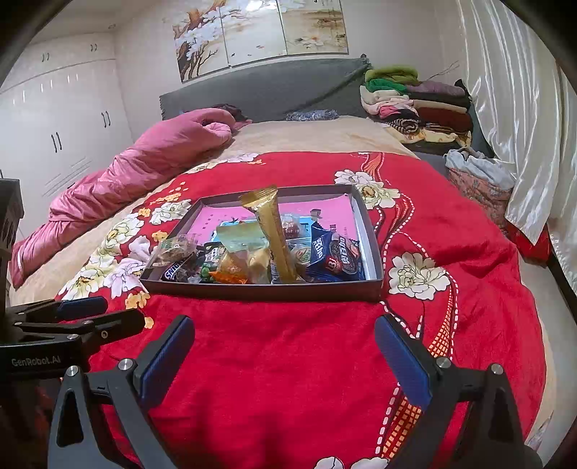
Say which is nearer to the lens: the gold wrapper seen at (272, 235) or the surface at (127, 268).
=> gold wrapper seen at (272, 235)
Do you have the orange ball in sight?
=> no
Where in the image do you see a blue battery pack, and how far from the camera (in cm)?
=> not found
